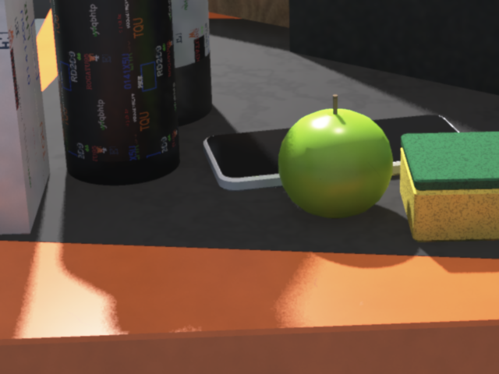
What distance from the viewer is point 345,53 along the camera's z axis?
0.891 meters

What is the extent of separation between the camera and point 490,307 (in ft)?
1.787

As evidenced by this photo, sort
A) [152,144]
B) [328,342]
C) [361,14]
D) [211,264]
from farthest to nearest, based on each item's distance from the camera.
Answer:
[361,14] > [152,144] > [211,264] > [328,342]

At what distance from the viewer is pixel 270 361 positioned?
21.15 inches

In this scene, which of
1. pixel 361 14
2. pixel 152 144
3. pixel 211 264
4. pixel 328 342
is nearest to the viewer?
pixel 328 342

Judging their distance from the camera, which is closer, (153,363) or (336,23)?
(153,363)

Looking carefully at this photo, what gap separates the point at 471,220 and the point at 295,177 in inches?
3.62

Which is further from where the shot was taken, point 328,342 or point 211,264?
point 211,264

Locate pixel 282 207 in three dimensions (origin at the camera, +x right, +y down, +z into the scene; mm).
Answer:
(18, 11, 653)

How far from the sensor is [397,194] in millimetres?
666

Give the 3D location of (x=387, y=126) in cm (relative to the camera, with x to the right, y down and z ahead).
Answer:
(8.6, -3.8, 74.3)

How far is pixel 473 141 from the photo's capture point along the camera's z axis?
25.21 inches

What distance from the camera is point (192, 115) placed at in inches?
30.80

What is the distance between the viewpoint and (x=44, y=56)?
936 millimetres

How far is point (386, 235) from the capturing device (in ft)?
2.024

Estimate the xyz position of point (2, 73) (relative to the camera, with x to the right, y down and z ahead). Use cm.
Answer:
(-12.3, -5.7, 59.6)

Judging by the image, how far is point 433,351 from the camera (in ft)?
1.764

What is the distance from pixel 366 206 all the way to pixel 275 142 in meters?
0.115

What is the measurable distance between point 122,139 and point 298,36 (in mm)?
276

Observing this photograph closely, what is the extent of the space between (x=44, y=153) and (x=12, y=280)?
0.128m

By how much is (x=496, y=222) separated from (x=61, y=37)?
0.851 feet

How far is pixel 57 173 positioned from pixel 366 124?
198 mm

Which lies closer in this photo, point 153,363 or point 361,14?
point 153,363
